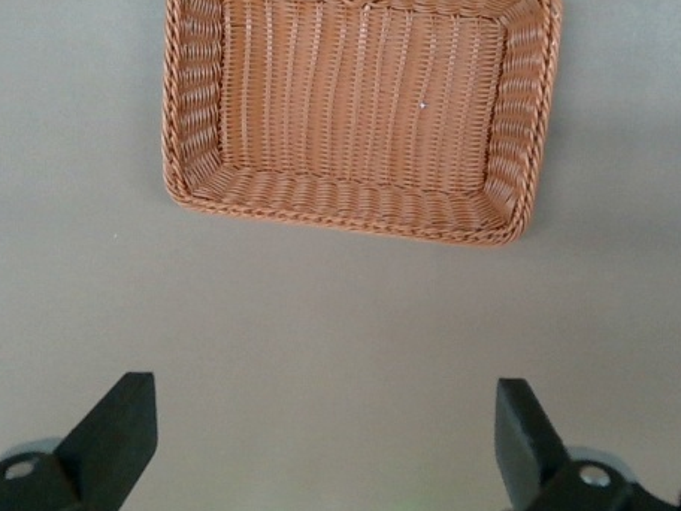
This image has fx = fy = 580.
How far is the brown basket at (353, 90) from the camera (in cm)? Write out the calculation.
Actual span ≈ 34.4 cm
Opposite edges: (165, 69), (547, 114)
Span in the image = √((547 − 165)² + (114 − 69)²) = 385 px
Distance = focal length × actual span / span in the image = 580 × 34.4 / 385 = 51.8 cm
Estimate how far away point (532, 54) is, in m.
0.520
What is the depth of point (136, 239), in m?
0.621
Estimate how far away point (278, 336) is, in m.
0.637
